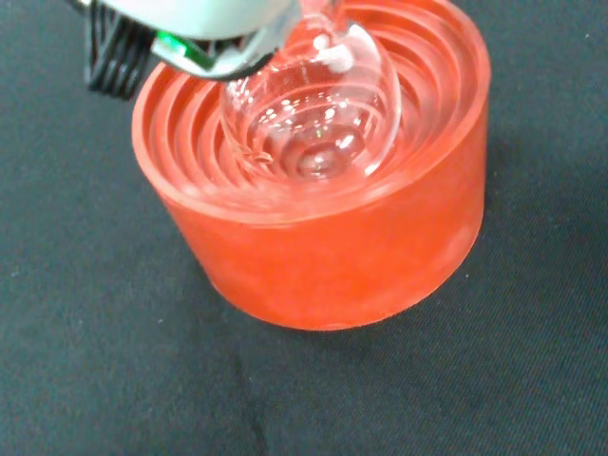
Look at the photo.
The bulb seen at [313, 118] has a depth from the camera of 0.151 m.
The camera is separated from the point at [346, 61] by 0.147 m.
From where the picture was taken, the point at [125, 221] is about 0.207 m away.
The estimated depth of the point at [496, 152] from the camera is 0.192 m.
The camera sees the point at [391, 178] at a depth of 0.128 m.
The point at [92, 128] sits 0.246 m from the camera.
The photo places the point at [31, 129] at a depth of 0.253 m.
